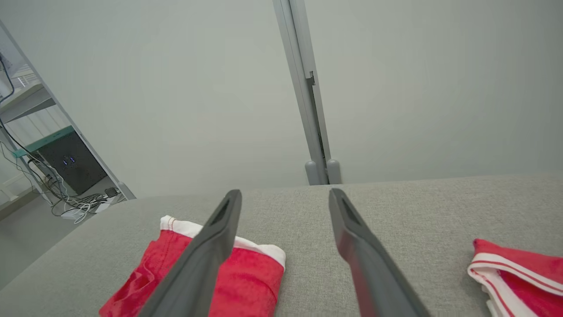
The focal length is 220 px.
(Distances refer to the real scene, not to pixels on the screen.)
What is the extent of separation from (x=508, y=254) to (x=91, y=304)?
465mm

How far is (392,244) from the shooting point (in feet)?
0.777

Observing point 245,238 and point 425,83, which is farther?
point 425,83

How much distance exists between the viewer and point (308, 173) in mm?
728

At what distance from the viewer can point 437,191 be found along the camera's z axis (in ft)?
0.961

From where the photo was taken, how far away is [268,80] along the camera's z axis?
60.1 centimetres

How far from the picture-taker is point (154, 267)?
23.0 cm

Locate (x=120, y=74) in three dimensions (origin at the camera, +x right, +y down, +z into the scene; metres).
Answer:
(-0.545, -0.351, 0.722)

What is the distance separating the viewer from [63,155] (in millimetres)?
1643

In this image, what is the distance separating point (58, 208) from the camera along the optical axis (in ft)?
5.164

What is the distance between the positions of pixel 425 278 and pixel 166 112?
33.17 inches

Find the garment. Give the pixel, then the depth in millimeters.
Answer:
(237, 277), 210 millimeters

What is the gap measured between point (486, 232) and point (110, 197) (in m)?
1.818

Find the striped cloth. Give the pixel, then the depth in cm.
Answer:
(519, 273), 15.3 cm

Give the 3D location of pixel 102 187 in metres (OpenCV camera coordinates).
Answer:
(-1.453, 0.085, 1.735)

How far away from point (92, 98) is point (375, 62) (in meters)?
1.007

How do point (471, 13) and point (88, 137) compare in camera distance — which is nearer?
point (471, 13)

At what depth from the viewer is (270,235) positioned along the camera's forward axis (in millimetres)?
295

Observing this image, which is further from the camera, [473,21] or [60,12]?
[60,12]
